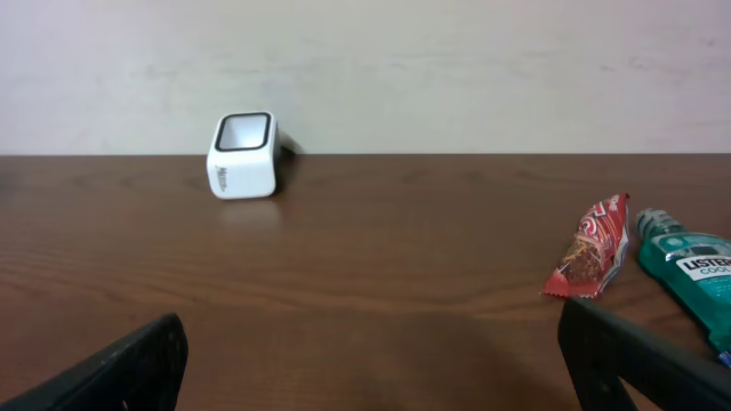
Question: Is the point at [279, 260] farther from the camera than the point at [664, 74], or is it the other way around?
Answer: The point at [664, 74] is deeper.

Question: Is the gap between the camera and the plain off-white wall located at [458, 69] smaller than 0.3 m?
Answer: no

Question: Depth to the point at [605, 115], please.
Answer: I'd estimate 0.551 m.

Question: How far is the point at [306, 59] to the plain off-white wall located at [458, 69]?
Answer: I'd say 0.226 m.

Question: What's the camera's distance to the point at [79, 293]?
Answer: That's 0.360 m.

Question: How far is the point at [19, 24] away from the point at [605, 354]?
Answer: They're about 0.831 m apart.

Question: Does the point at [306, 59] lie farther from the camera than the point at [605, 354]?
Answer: yes

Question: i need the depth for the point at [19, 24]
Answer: Roughly 0.577 m from the viewpoint.

